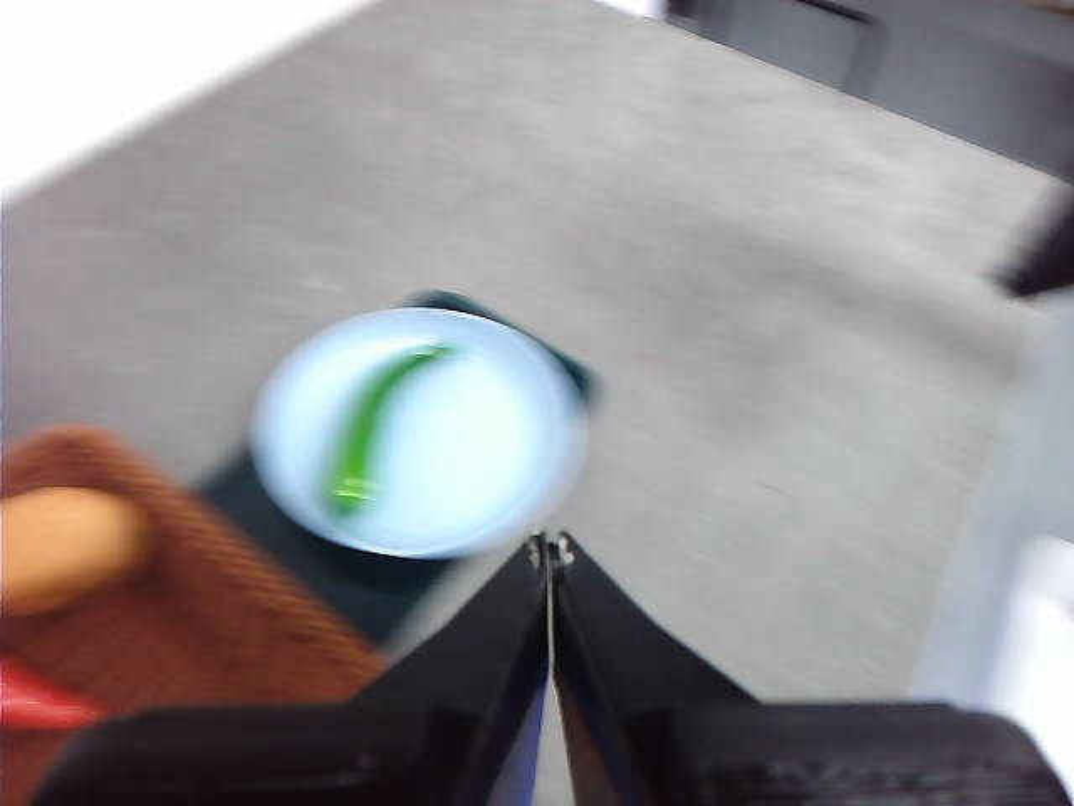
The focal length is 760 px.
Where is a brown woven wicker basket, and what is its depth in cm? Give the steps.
Position in the image: (213, 625)
Opposite edges: (95, 698), (223, 521)
Apparent size = sqrt((223 - 95)**2 + (698 - 521)**2) = 218 px
Actual size ~ 11.2 cm
Depth = focal length * actual size / apparent size = 760 * 11.2 / 218 = 39.0 cm
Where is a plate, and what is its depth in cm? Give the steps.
Position in the image: (479, 440)
Opposite edges: (255, 412), (583, 453)
Apparent size = sqrt((583 - 255)**2 + (453 - 412)**2) = 331 px
Actual size ~ 23.0 cm
Depth = focal length * actual size / apparent size = 760 * 23.0 / 331 = 52.8 cm
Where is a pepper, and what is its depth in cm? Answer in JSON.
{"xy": [36, 704], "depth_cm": 37.7}
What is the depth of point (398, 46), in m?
0.821
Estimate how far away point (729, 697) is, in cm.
8.0
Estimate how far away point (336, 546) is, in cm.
47.3
